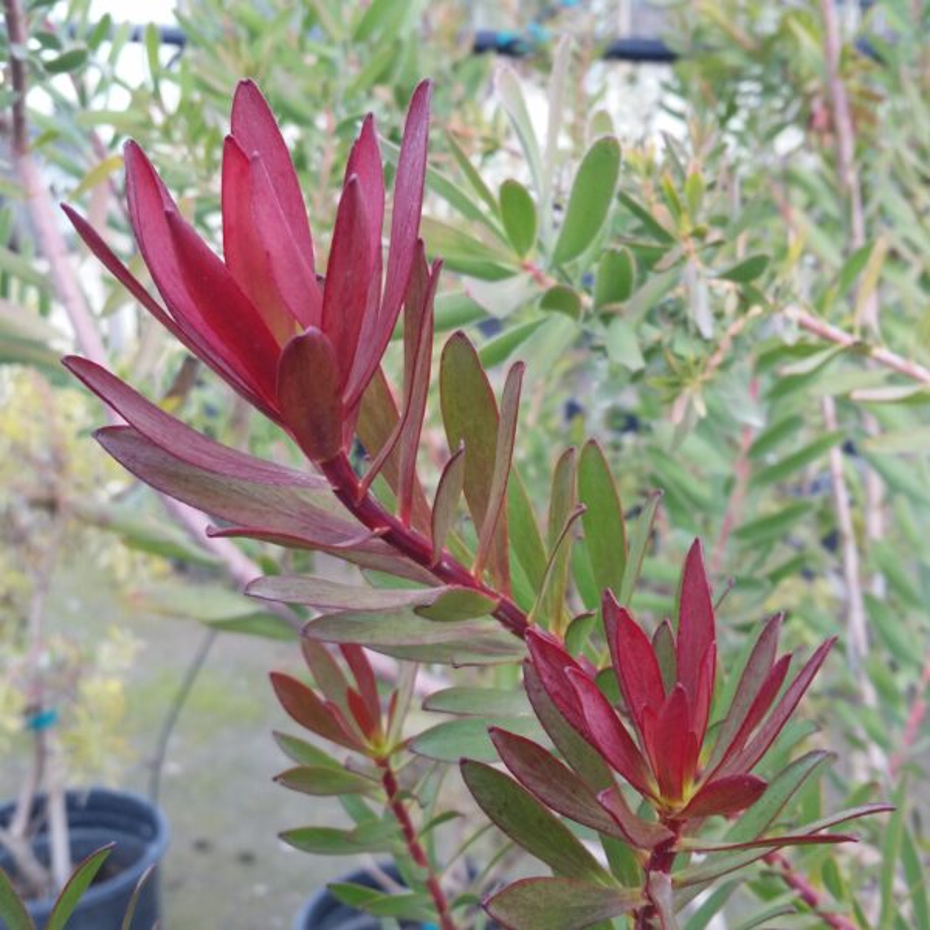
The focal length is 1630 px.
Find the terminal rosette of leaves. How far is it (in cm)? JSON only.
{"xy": [648, 768], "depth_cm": 36.0}
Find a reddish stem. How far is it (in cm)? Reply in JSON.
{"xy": [414, 541], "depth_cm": 36.4}
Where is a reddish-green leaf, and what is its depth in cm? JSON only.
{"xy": [241, 498], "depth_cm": 35.5}
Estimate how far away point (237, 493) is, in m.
0.356
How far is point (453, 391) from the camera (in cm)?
38.9
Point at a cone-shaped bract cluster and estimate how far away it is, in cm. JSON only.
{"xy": [276, 270], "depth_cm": 33.8}
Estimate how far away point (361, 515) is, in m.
0.351
